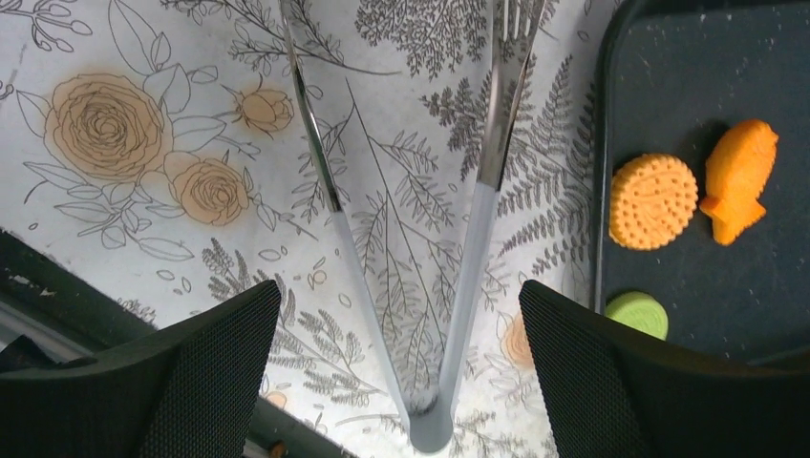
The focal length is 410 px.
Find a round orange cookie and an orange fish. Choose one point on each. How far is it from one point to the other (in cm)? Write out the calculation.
Round orange cookie: pixel (653, 188), depth ≈ 19.5 cm
Orange fish: pixel (740, 161), depth ≈ 19.5 cm
Offset across the image ≈ 4.4 cm
Depth offset = 19.5 - 19.5 = 0.0 cm
Straight-line distance = √(offset across the image² + depth offset²) = √(4.4² + 0.0²) = 4.4 cm
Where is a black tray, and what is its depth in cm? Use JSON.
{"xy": [704, 61], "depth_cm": 19.6}
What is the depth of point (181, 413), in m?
0.085
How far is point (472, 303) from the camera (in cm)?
20.5
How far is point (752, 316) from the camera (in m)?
0.253
